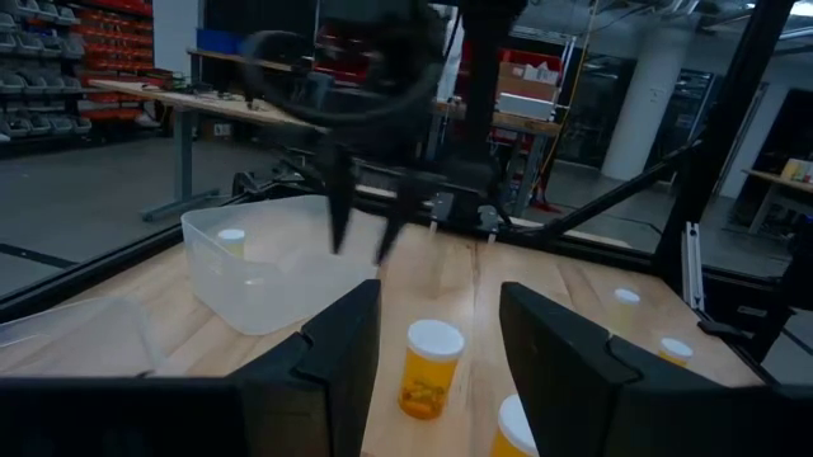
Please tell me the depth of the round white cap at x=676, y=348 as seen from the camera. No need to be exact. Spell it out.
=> Thirty-nine centimetres
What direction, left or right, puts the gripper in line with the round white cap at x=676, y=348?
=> Right
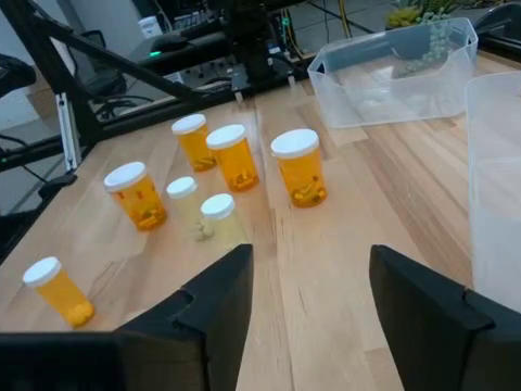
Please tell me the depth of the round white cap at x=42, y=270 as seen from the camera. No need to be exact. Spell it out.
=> Twenty-seven centimetres
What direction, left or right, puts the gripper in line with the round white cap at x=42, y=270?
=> Left
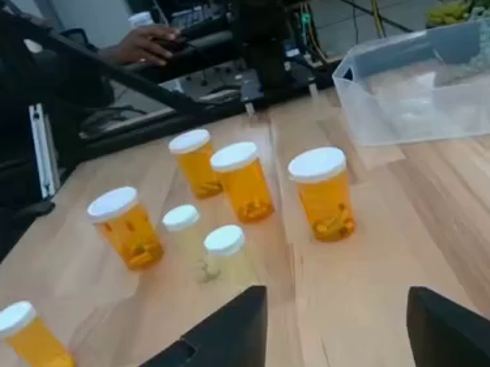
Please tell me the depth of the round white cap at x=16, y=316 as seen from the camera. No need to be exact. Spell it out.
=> Twenty-eight centimetres
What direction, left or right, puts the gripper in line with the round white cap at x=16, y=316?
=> Left
